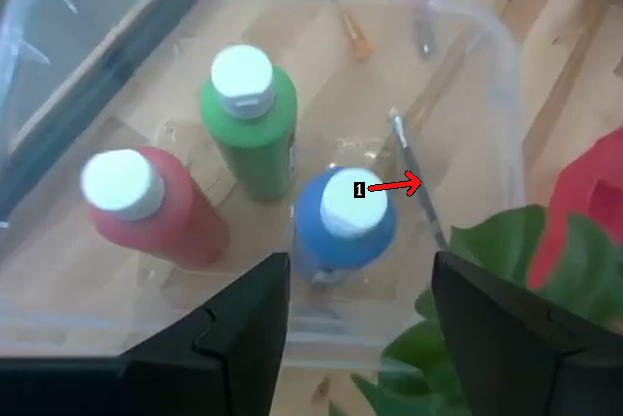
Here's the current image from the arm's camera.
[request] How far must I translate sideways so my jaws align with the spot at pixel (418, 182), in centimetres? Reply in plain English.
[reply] With respect to the gripper tips, the lateral displacement of the spot at pixel (418, 182) is 6.7 cm to the right.
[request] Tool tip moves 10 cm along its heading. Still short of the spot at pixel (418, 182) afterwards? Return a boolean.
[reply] True
